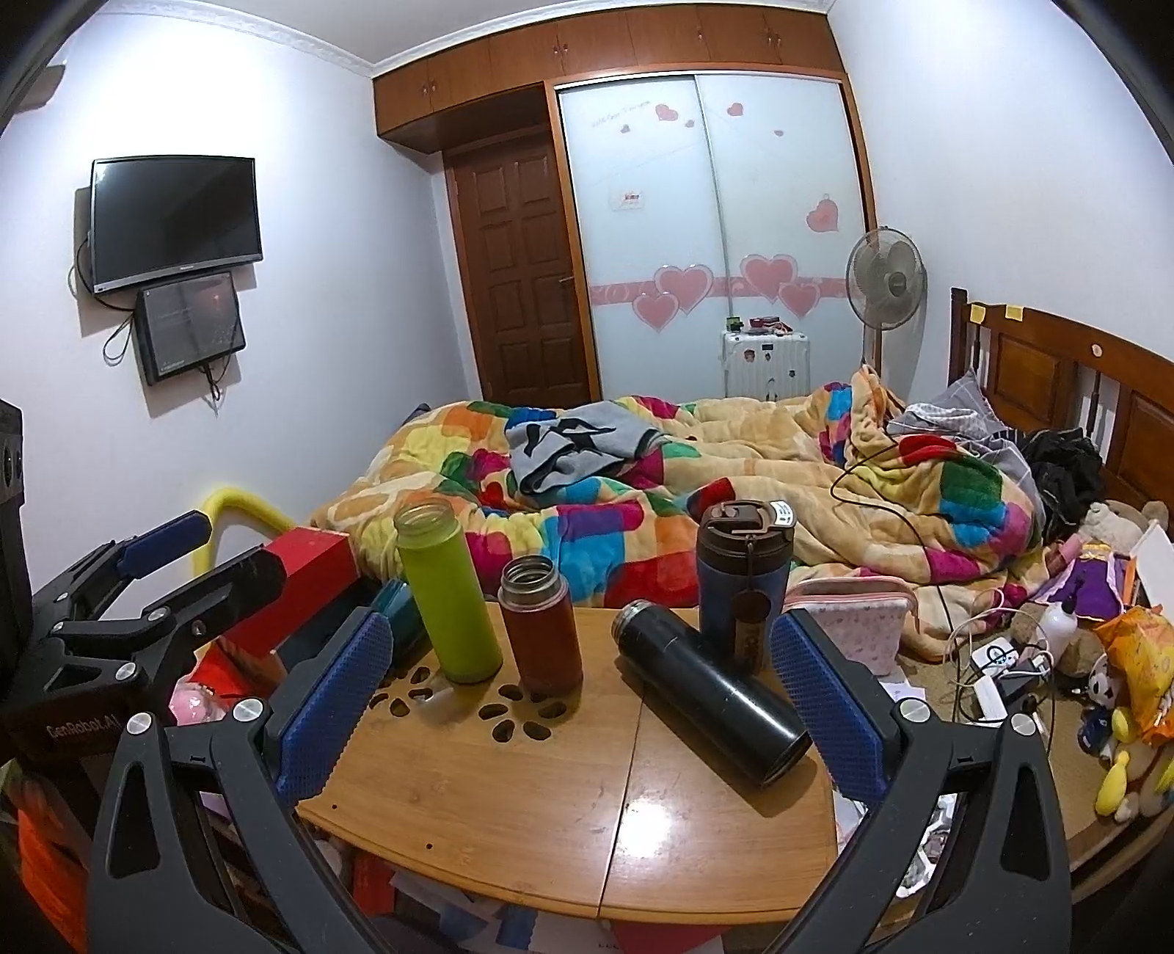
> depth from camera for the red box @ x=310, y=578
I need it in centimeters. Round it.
66 cm, roughly.
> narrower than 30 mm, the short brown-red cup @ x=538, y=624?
no
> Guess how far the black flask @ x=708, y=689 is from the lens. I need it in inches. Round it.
Roughly 12 in from the viewpoint.
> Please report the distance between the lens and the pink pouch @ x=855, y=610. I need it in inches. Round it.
Depth: 19 in.
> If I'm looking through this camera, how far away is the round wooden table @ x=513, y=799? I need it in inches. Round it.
11 in or so.
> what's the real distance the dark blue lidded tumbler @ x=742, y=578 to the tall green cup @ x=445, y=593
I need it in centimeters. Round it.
Estimated: 24 cm.
